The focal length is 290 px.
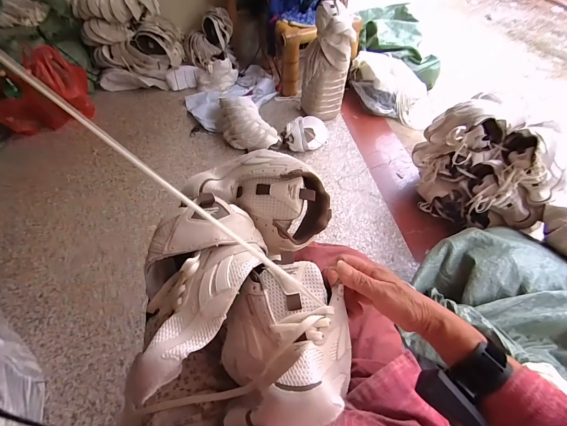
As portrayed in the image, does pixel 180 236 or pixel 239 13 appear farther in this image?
pixel 239 13

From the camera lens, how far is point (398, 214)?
1.096m

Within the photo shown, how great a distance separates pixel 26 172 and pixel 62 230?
1.239 ft

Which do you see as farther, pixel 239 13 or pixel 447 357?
pixel 239 13

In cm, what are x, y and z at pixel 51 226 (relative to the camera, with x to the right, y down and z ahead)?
(-79.8, 4.9, 104.4)

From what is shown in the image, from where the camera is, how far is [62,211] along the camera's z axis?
42.76 inches

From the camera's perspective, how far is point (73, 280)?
914 millimetres

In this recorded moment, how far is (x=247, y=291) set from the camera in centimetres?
34.6

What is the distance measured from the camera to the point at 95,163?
125.1 centimetres

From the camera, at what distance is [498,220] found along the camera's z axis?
37.95 inches

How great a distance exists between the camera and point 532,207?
0.898 meters

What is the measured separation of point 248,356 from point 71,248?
936 mm

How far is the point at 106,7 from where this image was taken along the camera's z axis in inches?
58.14

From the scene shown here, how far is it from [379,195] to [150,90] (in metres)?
1.344

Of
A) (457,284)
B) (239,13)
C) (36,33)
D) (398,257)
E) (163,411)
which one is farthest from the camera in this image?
(239,13)

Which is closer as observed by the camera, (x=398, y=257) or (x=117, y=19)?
(x=398, y=257)

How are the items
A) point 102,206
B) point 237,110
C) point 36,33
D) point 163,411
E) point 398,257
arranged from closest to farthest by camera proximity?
point 163,411 → point 398,257 → point 102,206 → point 237,110 → point 36,33

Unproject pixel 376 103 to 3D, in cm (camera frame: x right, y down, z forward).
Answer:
(47.4, -55.2, 149.2)

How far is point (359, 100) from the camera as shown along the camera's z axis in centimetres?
158.1

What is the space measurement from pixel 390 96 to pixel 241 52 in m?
1.035

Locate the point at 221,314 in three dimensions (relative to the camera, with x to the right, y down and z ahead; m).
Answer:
(-0.063, 0.103, 0.297)

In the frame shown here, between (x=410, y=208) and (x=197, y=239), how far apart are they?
97.3cm

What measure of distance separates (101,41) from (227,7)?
2.329ft
